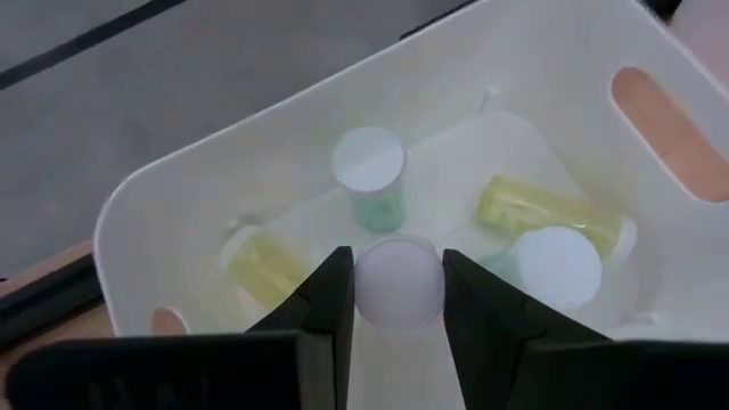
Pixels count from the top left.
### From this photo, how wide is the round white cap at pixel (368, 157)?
Measured across, the round white cap at pixel (368, 157) comes to 2.6 centimetres.

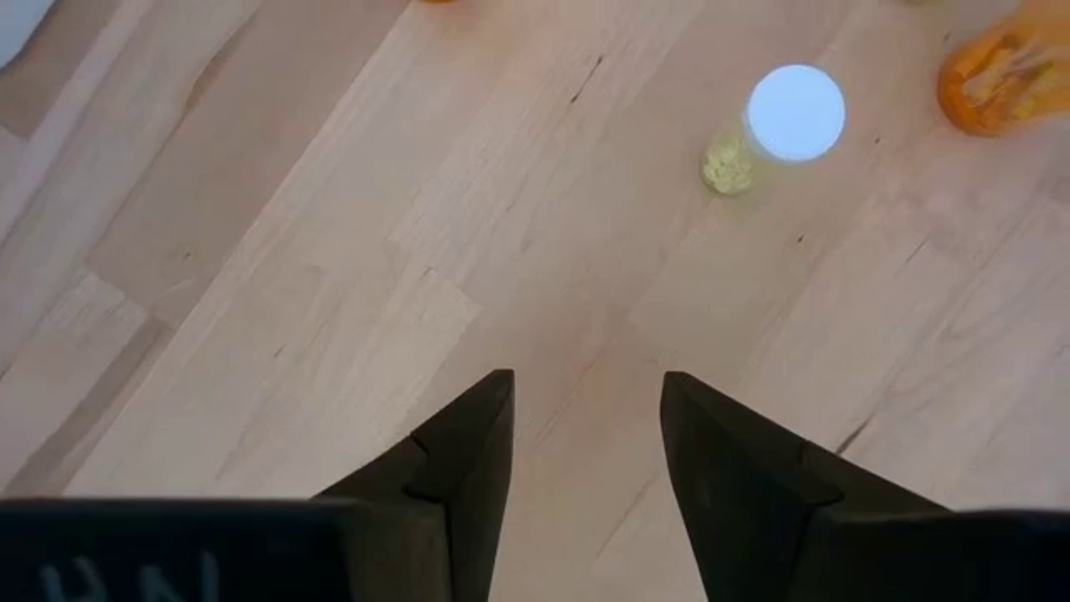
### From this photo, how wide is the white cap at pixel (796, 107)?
Measured across, the white cap at pixel (796, 107) comes to 2.6 centimetres.

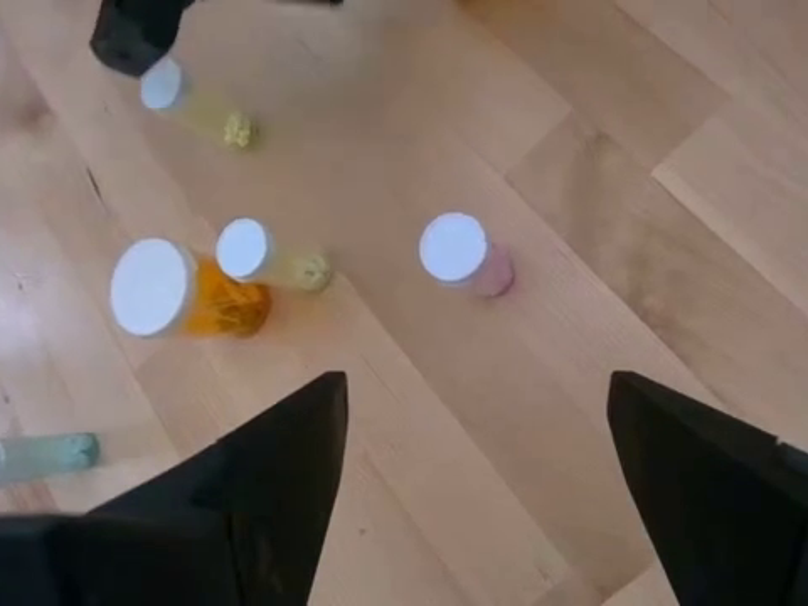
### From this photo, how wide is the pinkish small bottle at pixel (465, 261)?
Measured across, the pinkish small bottle at pixel (465, 261) comes to 2.4 centimetres.

